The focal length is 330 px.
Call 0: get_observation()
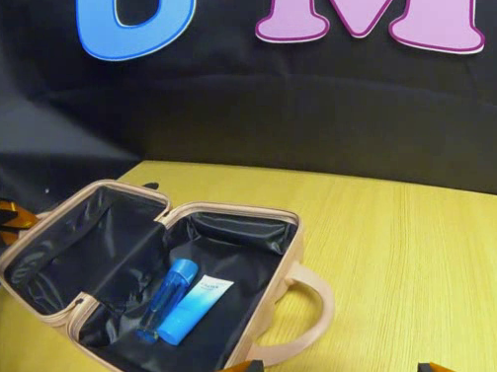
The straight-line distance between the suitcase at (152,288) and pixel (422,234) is 45.1 centimetres.
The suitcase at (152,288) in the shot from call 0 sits 44.0 centimetres from the camera.
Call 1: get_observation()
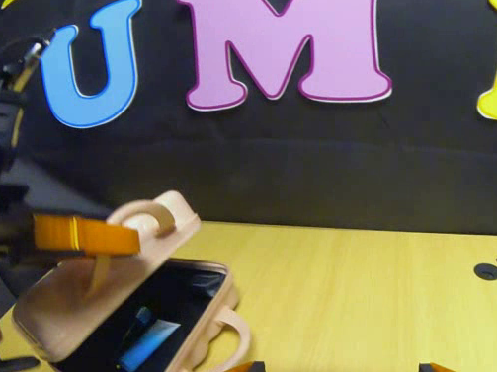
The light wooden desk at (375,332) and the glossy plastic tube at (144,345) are 37.3 centimetres apart.
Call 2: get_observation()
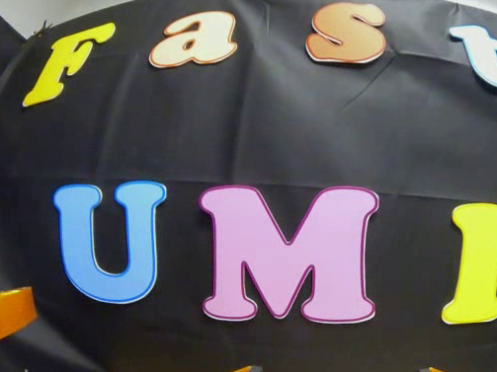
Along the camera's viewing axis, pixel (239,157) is 67.1 centimetres out.
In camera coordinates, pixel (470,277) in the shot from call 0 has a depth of 36.3 centimetres.
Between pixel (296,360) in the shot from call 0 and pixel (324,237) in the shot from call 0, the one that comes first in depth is pixel (296,360) in the shot from call 0.
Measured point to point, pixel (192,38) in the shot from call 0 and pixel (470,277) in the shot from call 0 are 65.9 centimetres apart.
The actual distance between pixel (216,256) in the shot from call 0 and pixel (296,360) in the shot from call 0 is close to 22.8 centimetres.
